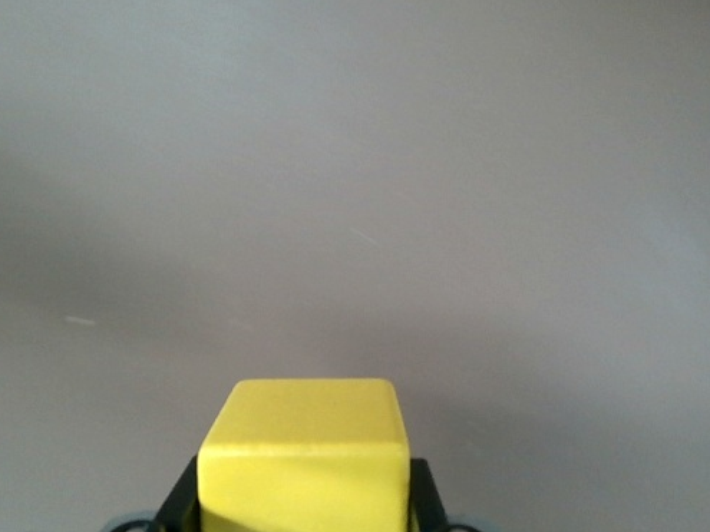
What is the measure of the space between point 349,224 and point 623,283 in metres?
0.167

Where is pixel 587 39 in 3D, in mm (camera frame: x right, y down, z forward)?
(131, -127, 316)

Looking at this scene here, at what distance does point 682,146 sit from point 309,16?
226 millimetres

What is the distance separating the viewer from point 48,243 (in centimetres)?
34.3

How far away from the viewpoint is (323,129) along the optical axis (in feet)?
1.075

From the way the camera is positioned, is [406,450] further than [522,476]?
No

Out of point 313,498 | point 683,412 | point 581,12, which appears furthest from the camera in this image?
point 683,412

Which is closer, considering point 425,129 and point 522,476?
point 425,129

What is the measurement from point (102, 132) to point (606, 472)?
375mm

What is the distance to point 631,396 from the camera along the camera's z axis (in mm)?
338

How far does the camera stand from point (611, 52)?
1.036 feet

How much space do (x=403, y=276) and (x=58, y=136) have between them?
22.5 cm

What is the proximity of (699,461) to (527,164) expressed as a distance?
0.706 feet

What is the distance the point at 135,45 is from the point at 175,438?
0.243 m

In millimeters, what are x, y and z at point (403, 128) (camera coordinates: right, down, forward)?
(28, -80, 325)

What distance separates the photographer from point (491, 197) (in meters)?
0.328

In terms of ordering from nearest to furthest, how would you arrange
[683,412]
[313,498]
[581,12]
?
[313,498] → [581,12] → [683,412]

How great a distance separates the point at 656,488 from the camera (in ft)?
1.129

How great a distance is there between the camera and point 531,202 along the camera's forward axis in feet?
1.073

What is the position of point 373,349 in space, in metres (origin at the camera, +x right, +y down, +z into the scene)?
(0.011, 0.051, 0.342)

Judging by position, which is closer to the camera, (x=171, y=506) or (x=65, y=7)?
(x=171, y=506)

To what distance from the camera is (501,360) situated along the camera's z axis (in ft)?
1.112

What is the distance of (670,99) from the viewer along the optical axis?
0.317m
